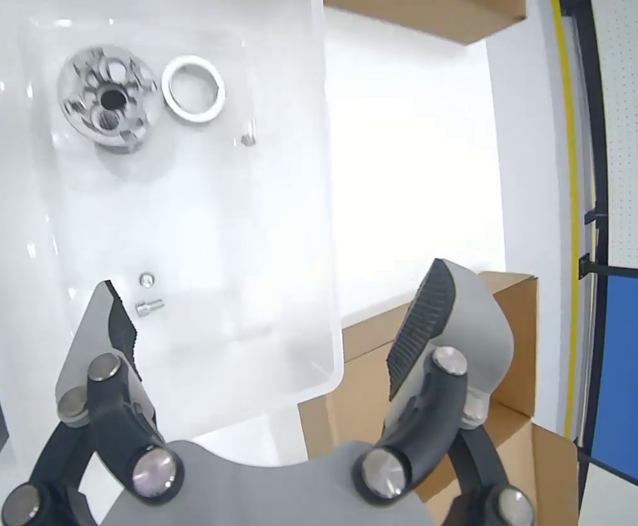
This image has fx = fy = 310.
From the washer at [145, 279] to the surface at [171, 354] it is 7 centimeters.
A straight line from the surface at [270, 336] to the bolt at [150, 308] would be 11 centimeters long.
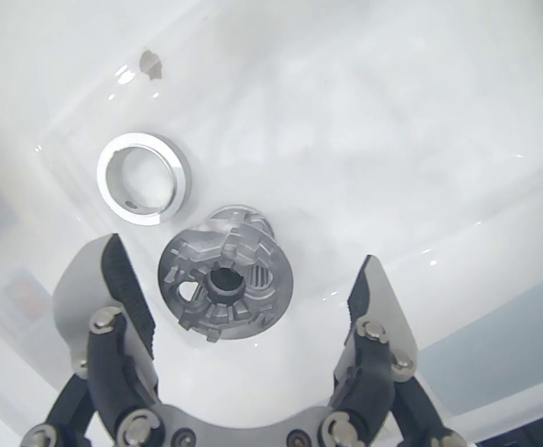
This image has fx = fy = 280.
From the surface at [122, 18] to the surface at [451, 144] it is 17 centimeters.
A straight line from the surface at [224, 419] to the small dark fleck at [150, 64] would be 25 centimeters long.
